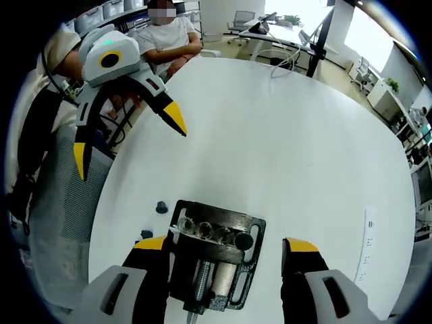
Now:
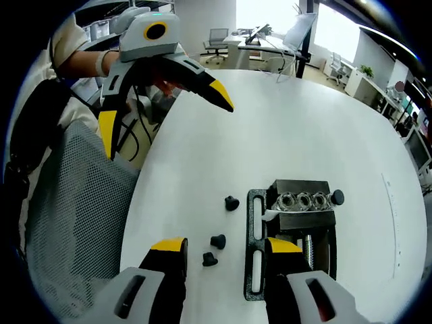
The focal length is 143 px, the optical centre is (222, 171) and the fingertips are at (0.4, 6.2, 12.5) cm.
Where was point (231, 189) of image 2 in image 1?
[166, 195]
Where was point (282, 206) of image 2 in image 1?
[183, 227]
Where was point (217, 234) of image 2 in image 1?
[145, 229]
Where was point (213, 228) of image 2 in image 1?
[144, 223]
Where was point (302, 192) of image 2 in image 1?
[205, 221]
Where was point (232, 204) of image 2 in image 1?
[160, 209]
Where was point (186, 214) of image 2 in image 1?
[131, 207]
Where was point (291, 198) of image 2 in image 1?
[193, 223]
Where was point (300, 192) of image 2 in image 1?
[203, 221]
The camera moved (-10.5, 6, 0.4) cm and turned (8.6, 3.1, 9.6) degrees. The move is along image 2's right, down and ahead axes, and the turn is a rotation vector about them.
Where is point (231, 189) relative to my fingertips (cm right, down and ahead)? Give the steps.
Match in image 1: (166, 195)
Lens distortion: small
Corrected for the turn = (166, 195) rotated by (-8.6, -3.1, -9.6) degrees = (161, 229)
Parallax in x = 161 - 231 = -70 px
Pixels from centre = 161 - 222 = -61 px
Depth = (focal length × move right - pixels from centre × move ahead) / parallax = (143 × (-10.5) - (-61) × 0.4) / (-70) = (-1501.5 - (-24.4)) / (-70) = -1477.1 / (-70) = 21.1 cm
Right of the camera = (x - centre x) × depth / focal length = (231 - 222) × 21.1 / 143 = 1.3 cm
Down from the camera = (y - centre y) × depth / focal length = (189 - 171) × 21.1 / 143 = 2.7 cm
From the fingertips = (right, down, depth) - fingertips = (1.3, 2.7, 21.1) - (0.4, 6.2, 12.5) = (0.9, -3.5, 8.6) cm
Would the fingertips close on that exact spot? no
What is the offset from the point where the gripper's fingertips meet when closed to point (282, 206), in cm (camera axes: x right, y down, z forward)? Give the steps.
Match in image 1: (183, 227)
Lens distortion: too large to triangulate
Depth by eye ≈ 13.5 cm
Right of the camera ≈ 6.1 cm
Down from the camera ≈ 3.6 cm
From the fingertips = (right, down, depth) - fingertips = (6.1, 3.6, 13.5) - (0.4, 6.2, 12.5) = (5.7, -2.6, 1.0) cm
Would the fingertips close on that exact spot? no
